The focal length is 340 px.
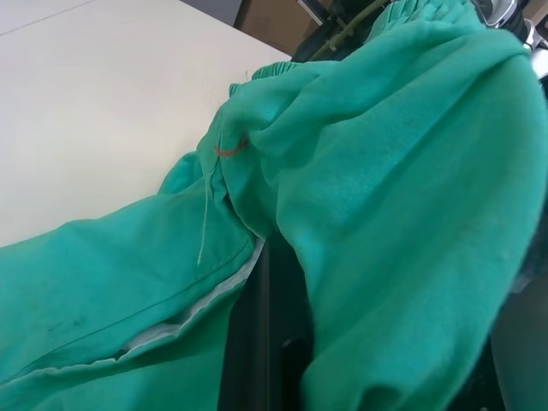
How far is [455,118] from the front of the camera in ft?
0.210

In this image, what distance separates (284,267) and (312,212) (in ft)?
0.043

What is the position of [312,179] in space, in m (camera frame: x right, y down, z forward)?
(0.008, -0.006, 0.072)

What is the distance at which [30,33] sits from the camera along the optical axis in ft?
1.127

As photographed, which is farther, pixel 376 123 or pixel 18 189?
pixel 18 189

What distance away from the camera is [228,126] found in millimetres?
97

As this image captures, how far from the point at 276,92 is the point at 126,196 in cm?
20.2

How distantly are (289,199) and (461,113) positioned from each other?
3.8 centimetres

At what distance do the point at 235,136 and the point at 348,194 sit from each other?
0.043 metres

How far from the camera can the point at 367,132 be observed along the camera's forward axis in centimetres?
6.7

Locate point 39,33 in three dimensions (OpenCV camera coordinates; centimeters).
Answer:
(-24.6, -18.4, 35.0)

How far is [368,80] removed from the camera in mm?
78

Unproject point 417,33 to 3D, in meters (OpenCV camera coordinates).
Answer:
(0.032, -0.039, 0.074)

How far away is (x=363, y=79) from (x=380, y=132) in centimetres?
1.8

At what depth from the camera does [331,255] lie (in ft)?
0.226

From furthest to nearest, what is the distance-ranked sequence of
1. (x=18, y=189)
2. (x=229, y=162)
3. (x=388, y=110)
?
(x=18, y=189) → (x=229, y=162) → (x=388, y=110)

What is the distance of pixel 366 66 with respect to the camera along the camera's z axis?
0.077 m

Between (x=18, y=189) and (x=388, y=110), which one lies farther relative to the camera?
(x=18, y=189)

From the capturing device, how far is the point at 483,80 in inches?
2.44

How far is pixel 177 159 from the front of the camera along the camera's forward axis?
1.007 feet

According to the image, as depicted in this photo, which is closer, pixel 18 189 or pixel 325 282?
pixel 325 282

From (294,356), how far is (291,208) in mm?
30

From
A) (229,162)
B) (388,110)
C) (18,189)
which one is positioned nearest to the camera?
(388,110)
